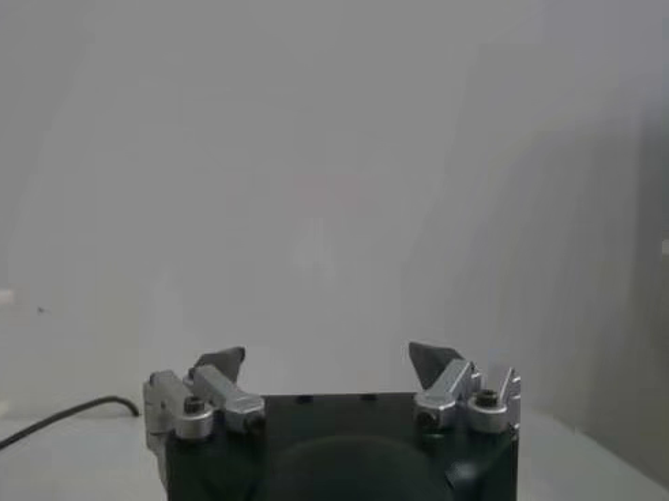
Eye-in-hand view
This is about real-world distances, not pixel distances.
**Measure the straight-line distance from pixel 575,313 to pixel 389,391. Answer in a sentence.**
The 3D distance between pixel 575,313 and pixel 389,391 comes to 273 mm.

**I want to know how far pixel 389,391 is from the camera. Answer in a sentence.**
The depth of pixel 389,391 is 573 mm.

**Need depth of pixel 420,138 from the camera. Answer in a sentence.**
Looking through the camera, pixel 420,138 is about 577 mm away.

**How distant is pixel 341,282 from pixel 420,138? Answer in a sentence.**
In the real scene, pixel 420,138 and pixel 341,282 are separated by 209 mm, point to point.

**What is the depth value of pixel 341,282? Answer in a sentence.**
The z-distance from the camera to pixel 341,282 is 562 mm.

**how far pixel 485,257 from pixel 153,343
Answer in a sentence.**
The distance of pixel 485,257 from pixel 153,343 is about 432 mm.

